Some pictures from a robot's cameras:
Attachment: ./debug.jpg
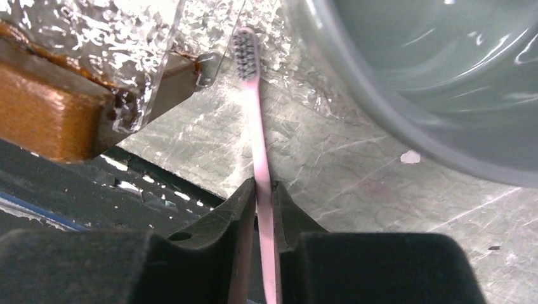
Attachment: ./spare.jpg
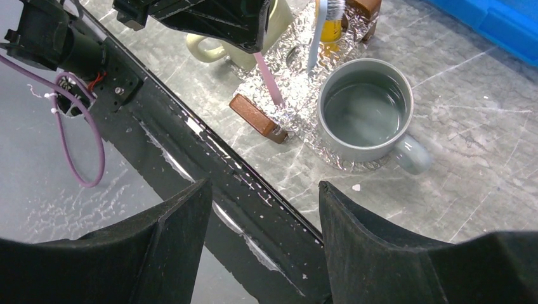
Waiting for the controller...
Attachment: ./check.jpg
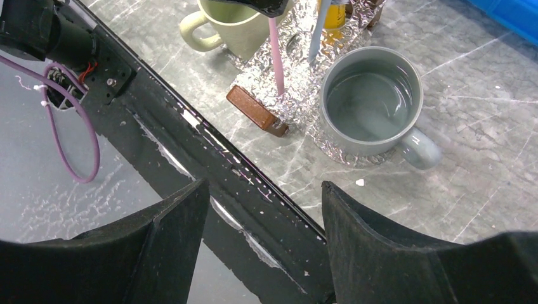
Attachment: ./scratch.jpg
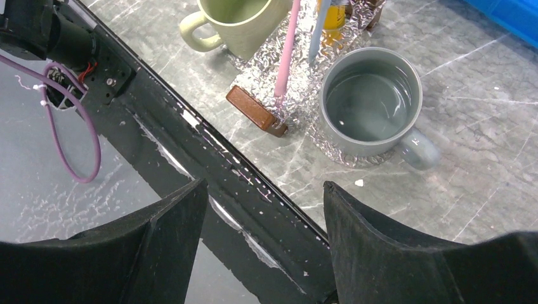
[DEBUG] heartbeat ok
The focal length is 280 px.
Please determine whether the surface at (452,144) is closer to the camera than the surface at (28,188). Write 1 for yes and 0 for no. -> 1
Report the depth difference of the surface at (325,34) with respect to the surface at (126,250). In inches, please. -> 8.5
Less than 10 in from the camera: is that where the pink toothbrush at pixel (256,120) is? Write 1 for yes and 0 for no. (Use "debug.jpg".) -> 1
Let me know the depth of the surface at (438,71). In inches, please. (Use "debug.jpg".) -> 4.7
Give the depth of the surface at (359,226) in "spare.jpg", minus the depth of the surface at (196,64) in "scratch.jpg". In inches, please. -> -12.2
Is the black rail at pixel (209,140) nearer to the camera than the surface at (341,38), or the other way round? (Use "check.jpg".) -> surface at (341,38)
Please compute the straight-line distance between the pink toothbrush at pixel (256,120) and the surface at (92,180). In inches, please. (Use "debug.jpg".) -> 4.3
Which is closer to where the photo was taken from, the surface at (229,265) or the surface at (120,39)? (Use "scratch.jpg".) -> surface at (229,265)
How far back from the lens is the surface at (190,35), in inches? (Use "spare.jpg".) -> 12.8
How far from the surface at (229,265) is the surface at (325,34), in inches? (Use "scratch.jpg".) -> 11.9
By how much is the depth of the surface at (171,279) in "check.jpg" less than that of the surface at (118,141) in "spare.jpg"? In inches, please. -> 13.2
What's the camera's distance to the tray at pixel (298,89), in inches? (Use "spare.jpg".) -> 12.0
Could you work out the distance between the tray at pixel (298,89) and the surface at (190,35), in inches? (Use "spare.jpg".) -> 5.7
